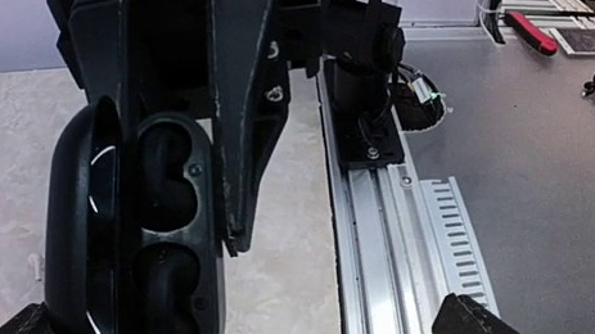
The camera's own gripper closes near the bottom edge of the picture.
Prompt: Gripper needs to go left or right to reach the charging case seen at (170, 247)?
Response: Left.

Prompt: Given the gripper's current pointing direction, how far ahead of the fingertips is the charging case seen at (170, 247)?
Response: Close to 15 millimetres.

